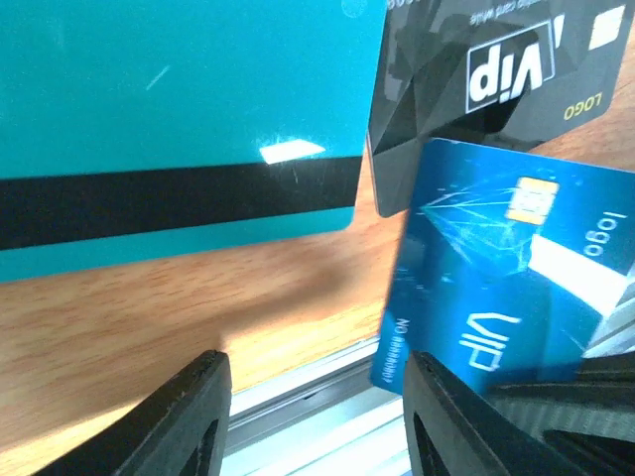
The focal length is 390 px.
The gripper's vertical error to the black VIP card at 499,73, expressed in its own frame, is 66 mm up.
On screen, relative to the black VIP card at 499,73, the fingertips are lower.
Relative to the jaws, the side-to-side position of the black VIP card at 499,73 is 44 mm to the right.
